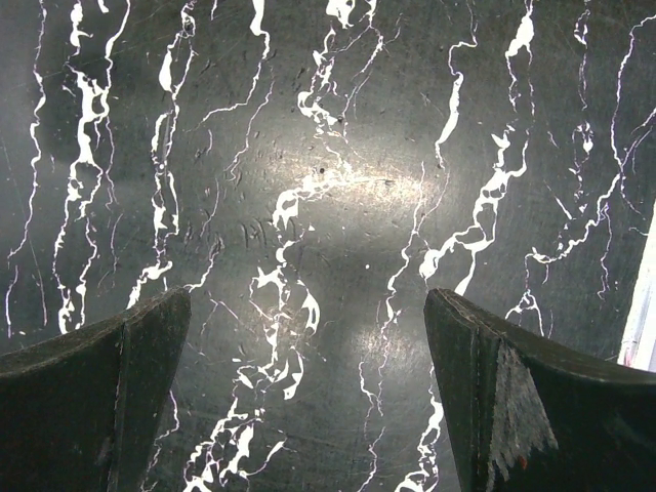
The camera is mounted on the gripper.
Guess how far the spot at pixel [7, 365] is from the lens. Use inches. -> Around 2.9 in.
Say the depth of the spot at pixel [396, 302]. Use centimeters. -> Its depth is about 28.2 cm.
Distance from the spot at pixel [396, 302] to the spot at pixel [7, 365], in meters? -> 0.234 m
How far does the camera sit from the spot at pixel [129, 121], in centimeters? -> Looks like 28.2 cm.
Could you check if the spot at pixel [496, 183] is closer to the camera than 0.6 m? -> yes
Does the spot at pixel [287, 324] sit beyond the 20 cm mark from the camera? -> yes
